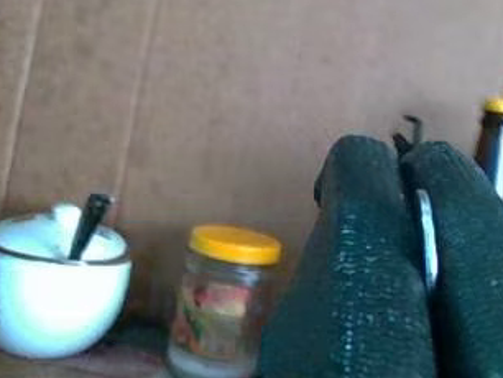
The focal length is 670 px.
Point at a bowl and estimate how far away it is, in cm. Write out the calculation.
Location: (46, 304)
Edge pixels: (51, 211), (51, 357)
Apparent size = 357 - 211 = 146 px
Real size ≈ 11.3 cm
Depth = focal length * real size / apparent size = 670 * 11.3 / 146 = 51.9 cm
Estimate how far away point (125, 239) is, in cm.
59.6
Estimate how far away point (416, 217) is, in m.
0.073
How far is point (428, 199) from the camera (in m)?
0.075
